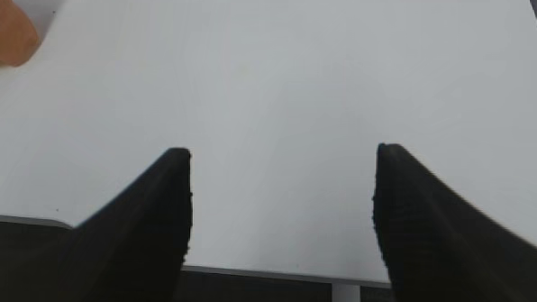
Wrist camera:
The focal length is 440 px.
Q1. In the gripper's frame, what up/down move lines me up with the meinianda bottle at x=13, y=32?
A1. Down 4.9 centimetres.

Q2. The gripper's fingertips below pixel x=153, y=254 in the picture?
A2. Nope.

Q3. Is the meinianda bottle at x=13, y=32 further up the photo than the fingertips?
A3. Yep.

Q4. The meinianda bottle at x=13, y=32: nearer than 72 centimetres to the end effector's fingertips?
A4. Yep.

